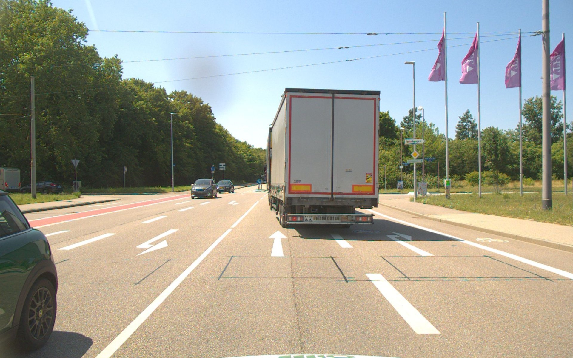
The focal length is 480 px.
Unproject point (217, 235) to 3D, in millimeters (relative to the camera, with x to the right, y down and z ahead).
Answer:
(-1962, 1508, 12739)

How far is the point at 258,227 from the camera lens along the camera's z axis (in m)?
15.2

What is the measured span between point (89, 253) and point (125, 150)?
191ft

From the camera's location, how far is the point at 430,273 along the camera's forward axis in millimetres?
7796

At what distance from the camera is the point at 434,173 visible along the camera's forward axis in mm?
62662

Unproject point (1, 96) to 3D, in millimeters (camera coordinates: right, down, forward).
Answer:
(-37326, -9794, 62165)

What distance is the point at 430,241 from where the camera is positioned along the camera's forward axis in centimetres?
1188

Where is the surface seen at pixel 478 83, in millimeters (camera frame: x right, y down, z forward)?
(13565, -6380, 34937)

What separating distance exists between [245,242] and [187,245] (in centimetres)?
138

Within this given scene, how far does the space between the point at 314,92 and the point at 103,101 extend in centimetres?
5511

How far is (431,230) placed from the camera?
47.9 feet

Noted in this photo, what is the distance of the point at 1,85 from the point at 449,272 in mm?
62713

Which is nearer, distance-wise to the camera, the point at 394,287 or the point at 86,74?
the point at 394,287

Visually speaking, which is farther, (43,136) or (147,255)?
(43,136)

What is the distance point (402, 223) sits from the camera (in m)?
17.3

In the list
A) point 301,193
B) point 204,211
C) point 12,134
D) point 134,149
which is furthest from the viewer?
point 134,149

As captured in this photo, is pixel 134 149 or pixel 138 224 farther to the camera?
pixel 134 149

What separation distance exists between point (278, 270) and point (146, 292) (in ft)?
7.71

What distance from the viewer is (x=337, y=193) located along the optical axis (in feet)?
40.2

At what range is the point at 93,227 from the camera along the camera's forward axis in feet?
48.6

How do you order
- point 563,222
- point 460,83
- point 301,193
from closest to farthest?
point 301,193, point 563,222, point 460,83

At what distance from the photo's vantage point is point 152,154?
233 ft

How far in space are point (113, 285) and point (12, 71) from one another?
53.5m
